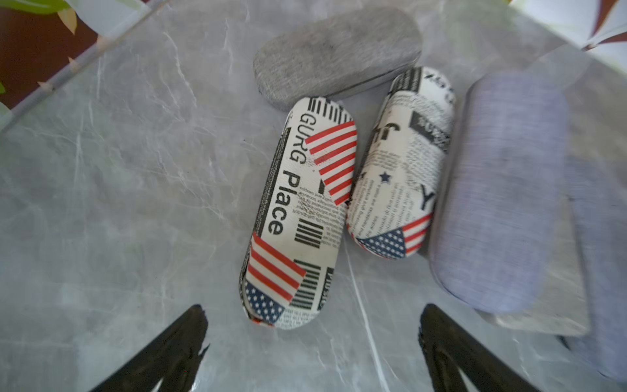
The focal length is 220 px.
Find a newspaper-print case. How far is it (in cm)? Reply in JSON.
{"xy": [295, 210], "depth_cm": 14.8}
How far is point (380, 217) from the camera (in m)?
0.151
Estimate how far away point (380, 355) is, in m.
0.160
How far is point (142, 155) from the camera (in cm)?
17.7
